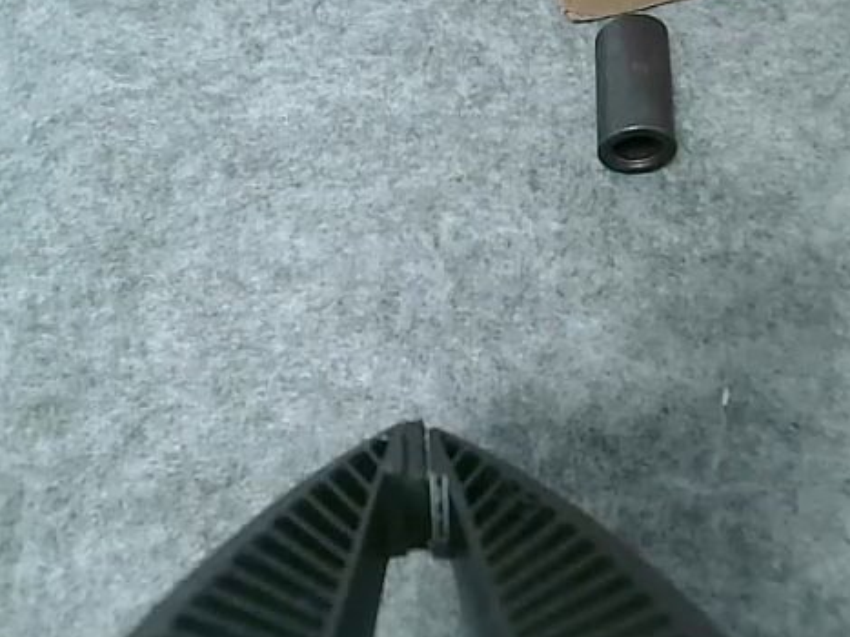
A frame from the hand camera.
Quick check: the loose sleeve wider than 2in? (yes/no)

No

